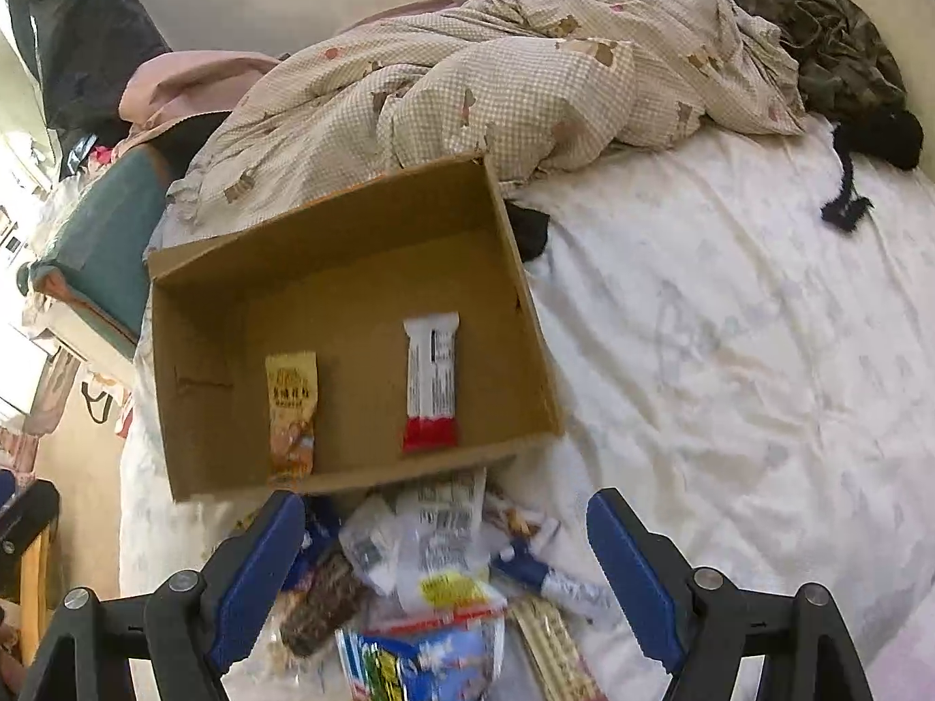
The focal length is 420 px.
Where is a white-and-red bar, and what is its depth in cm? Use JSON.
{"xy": [433, 383], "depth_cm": 31.6}
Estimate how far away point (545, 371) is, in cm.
22.3
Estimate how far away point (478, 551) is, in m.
0.25
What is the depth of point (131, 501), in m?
0.38
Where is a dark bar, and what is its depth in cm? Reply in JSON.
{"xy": [324, 605], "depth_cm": 24.9}
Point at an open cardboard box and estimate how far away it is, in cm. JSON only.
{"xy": [204, 380], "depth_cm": 32.4}
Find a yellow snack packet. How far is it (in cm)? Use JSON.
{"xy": [290, 414], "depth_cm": 33.4}
